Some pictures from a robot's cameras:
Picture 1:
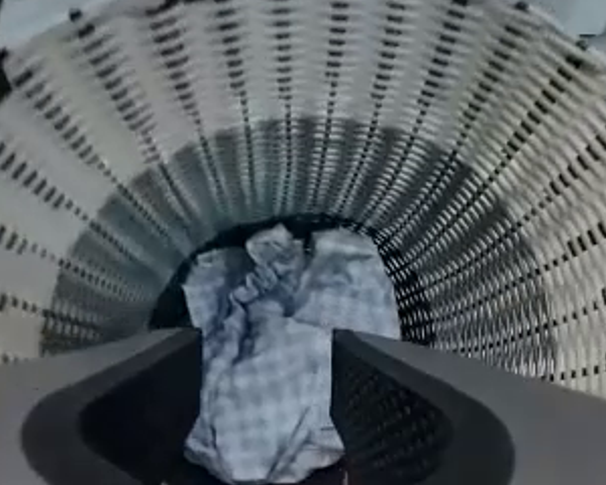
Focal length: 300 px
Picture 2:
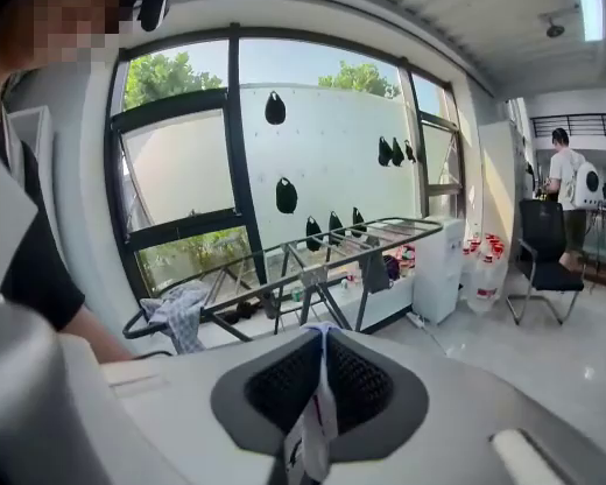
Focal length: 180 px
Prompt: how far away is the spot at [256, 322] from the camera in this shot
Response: 112.5cm

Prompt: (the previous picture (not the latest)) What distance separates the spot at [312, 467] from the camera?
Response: 30.9cm

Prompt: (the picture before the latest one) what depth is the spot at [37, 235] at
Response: 16.8cm

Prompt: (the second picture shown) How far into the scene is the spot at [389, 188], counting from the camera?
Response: 145.4cm

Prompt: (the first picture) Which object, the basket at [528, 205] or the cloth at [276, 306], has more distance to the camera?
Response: the cloth

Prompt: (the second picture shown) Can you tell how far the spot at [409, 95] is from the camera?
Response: 124.7cm

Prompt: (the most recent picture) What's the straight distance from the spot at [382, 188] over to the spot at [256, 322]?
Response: 148.2cm

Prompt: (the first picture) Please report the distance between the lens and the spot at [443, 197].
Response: 28.5cm

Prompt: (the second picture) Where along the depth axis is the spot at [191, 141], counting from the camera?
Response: 103.2cm

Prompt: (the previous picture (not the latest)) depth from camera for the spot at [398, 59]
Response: 20.0cm

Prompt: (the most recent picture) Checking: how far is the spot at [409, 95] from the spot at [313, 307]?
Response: 214.0cm

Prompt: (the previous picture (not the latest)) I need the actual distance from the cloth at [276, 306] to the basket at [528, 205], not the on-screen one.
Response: 28.4cm

